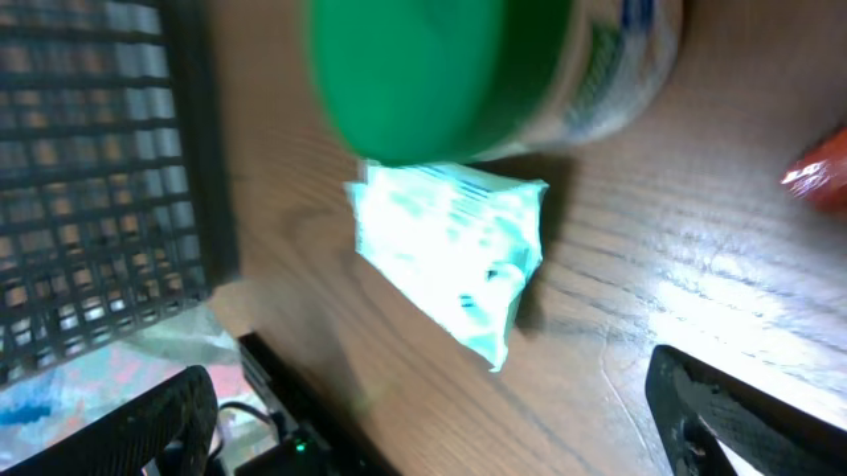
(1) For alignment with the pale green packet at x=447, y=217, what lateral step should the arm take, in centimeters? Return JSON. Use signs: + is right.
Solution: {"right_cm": 1.1}
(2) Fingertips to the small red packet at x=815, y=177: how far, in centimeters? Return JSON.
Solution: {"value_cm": 11.0}
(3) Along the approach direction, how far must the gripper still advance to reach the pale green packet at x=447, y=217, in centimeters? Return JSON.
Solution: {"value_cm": 9.1}
